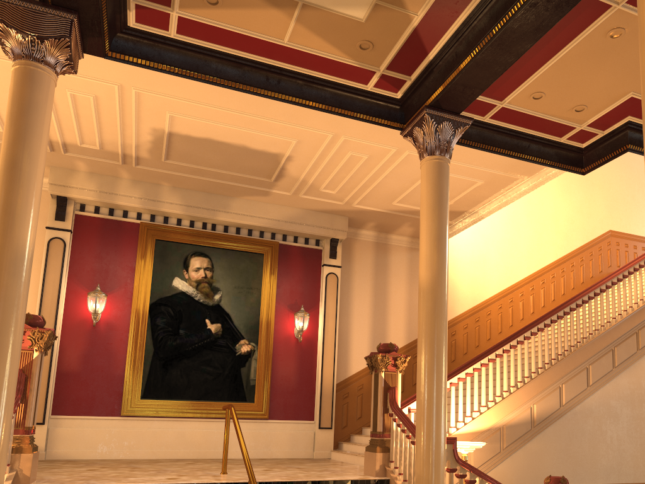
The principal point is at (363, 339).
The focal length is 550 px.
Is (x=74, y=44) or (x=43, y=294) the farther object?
(x=43, y=294)

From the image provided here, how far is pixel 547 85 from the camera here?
647 centimetres

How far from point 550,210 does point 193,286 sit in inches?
357

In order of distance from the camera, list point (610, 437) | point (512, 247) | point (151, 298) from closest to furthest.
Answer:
point (610, 437)
point (151, 298)
point (512, 247)

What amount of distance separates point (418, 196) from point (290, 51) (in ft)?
14.5

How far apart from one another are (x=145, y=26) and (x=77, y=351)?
5571 mm

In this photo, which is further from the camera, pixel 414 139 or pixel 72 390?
pixel 72 390

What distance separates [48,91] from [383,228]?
7.38m

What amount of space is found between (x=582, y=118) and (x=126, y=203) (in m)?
7.35

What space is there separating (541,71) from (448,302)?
663 cm

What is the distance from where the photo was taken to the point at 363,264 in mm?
11742

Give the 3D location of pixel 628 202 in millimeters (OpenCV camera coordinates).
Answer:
(7209, -3777, 15103)

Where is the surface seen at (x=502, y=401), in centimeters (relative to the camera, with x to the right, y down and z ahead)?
(203, 91, 804)

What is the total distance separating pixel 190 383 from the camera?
9.83 metres

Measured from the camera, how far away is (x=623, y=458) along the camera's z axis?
8914 mm

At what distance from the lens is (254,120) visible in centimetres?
757

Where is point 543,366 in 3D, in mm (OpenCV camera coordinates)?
(2783, 418, 8532)

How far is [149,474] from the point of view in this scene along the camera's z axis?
6.78 m

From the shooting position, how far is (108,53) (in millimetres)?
5667

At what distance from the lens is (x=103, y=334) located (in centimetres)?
940

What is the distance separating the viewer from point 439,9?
5.31m

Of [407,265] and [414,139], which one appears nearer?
[414,139]

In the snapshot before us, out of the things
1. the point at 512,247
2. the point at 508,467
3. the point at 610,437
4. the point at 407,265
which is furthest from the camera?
the point at 512,247
